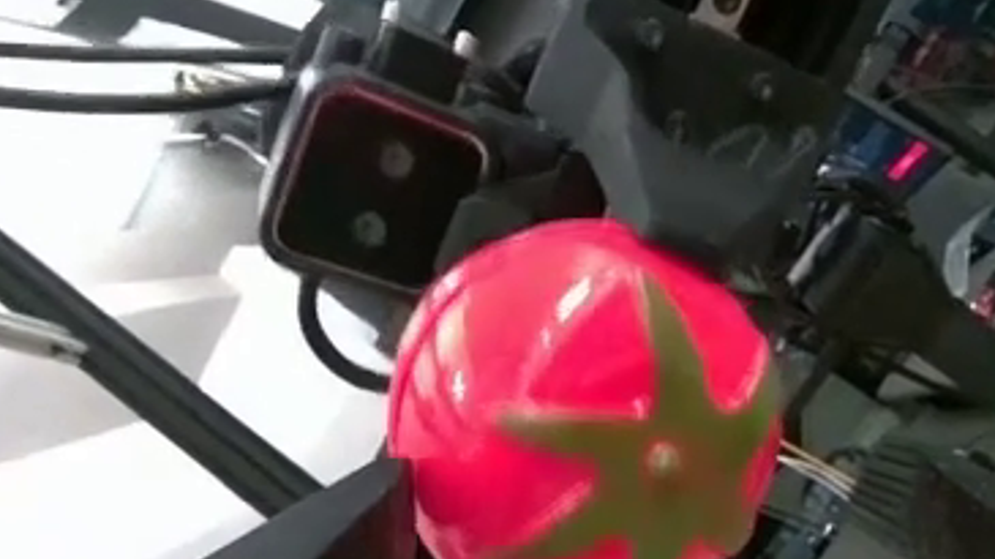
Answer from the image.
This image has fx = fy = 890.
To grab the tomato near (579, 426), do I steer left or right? left
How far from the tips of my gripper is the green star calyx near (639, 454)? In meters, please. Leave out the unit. 0.011
